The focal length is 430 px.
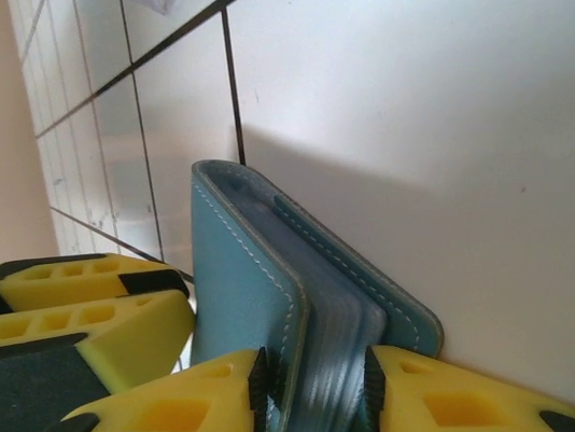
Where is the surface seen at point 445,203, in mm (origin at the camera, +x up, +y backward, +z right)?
(2, -76, 29)

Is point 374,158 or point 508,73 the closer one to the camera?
point 508,73

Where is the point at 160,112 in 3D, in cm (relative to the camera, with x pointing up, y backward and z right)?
(4.5, -18.8, -5.5)

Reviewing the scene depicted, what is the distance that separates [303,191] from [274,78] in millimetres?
31

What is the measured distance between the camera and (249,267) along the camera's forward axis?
9.7 cm

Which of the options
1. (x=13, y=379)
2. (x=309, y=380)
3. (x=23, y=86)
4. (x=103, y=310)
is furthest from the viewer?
(x=23, y=86)

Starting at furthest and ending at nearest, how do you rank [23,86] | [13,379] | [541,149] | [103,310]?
[23,86] > [103,310] > [13,379] > [541,149]

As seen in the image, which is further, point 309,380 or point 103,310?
point 103,310

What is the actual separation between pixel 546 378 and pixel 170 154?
162 millimetres

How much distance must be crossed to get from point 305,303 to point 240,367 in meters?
0.017

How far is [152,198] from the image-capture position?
22.2 centimetres

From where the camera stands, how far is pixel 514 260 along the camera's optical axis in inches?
2.64

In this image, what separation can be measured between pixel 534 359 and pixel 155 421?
0.210 ft

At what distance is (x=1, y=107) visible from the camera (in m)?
0.648

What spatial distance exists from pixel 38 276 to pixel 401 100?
0.151 m

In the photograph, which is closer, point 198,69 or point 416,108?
point 416,108

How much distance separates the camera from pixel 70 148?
40.3cm

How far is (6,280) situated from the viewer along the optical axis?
6.14 inches

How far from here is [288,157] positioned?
115 mm

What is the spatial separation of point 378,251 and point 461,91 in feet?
0.125

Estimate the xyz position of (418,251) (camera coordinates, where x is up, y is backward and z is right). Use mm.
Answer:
(-7, -83, 26)

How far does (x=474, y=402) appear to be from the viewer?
69 millimetres

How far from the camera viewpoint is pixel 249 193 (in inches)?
4.69
